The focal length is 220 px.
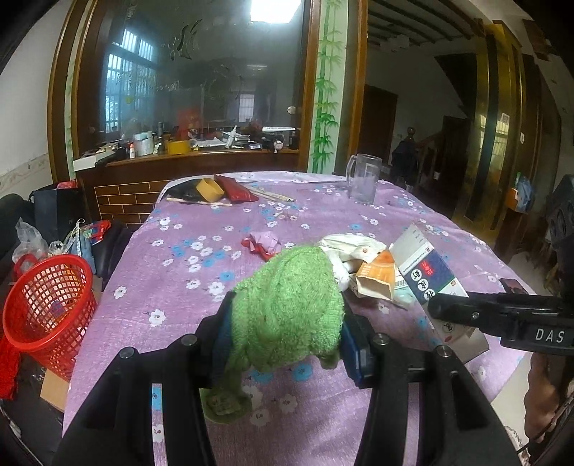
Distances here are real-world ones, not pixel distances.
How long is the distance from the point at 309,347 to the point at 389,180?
3623 mm

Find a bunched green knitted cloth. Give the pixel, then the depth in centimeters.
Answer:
(291,301), 9.3 centimeters

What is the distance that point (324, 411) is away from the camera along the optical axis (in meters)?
0.159

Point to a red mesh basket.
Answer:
[47,312]

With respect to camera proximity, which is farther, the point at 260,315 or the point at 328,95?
the point at 328,95

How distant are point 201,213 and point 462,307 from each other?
52.3 cm

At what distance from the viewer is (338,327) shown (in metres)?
0.092

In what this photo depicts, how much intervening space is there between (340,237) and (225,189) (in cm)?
37.0

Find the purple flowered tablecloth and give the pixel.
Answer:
(187, 294)

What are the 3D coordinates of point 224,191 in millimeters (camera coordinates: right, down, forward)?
(-171, -133, 587)

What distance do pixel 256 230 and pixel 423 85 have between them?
5569 millimetres

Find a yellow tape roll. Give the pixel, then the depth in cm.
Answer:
[210,190], 54.2 cm

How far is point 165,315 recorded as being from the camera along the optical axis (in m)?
0.241

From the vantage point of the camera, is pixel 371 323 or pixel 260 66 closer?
pixel 371 323

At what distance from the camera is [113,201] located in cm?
87.3

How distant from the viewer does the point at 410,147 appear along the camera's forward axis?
8.503 feet

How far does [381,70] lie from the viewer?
11.017 feet

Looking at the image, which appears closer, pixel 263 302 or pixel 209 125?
pixel 263 302

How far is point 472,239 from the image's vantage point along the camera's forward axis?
1.625ft

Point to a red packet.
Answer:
(237, 190)

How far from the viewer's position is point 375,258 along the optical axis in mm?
303

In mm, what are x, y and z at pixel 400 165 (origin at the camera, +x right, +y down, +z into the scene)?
(1696, -1094, 2805)

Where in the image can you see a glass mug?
[362, 179]
